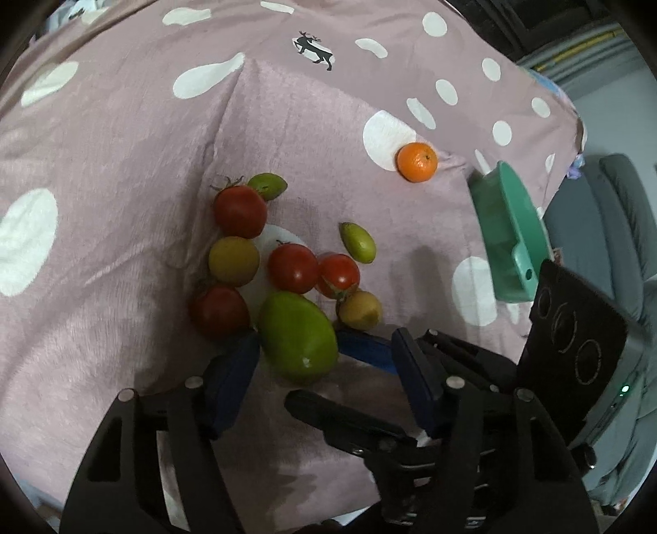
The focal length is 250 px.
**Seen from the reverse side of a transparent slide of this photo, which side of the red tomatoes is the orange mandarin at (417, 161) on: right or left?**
left

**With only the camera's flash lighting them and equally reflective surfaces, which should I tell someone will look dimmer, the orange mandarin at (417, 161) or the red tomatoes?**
the orange mandarin

